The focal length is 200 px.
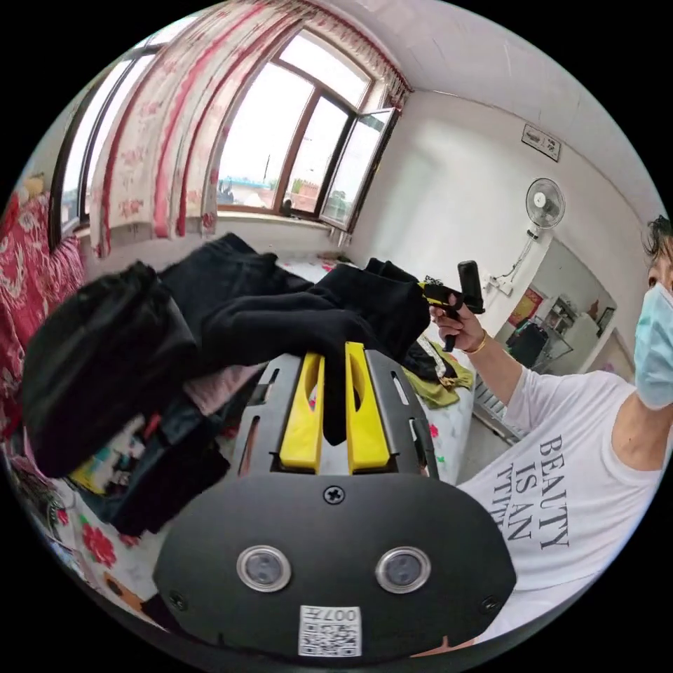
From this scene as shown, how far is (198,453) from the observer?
0.363 m

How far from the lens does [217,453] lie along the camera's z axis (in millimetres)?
411
